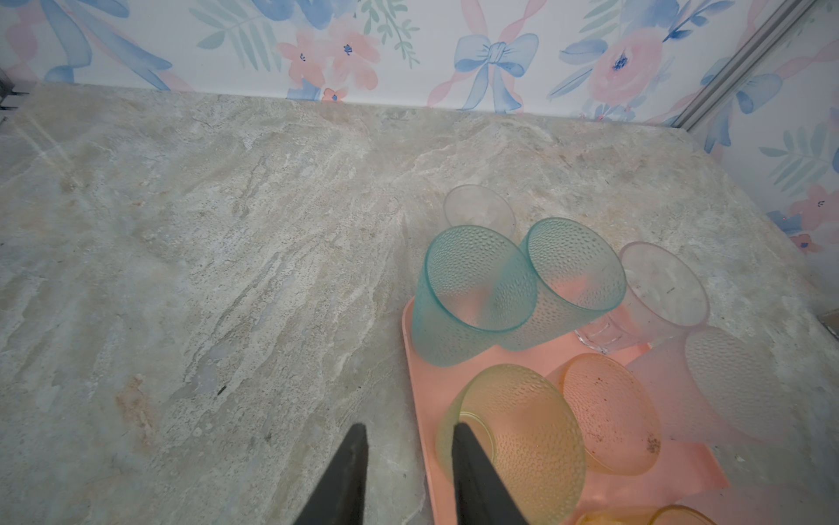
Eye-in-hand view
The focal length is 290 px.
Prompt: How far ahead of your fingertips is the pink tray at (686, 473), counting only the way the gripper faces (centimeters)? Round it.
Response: 10 centimeters

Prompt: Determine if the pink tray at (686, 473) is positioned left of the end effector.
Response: no

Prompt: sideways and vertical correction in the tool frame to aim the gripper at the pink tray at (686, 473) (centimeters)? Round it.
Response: right: 26 centimeters, then down: 19 centimeters

